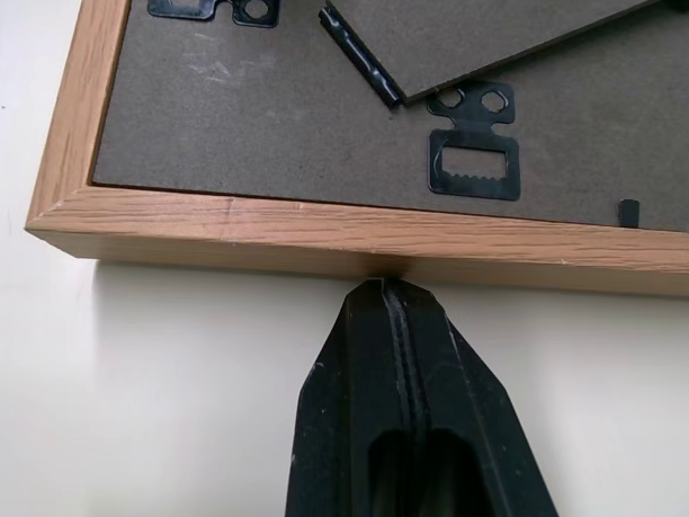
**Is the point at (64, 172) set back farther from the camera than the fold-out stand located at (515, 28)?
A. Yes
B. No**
B. No

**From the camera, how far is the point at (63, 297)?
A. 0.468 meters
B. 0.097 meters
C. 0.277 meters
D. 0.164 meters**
B. 0.097 meters

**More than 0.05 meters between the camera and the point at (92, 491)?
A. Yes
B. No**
A. Yes

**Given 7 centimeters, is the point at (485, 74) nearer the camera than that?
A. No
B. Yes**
A. No

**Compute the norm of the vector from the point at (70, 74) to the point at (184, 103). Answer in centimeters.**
2.3 centimeters.

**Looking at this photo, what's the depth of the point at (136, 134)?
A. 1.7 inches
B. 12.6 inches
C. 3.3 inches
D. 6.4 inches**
C. 3.3 inches

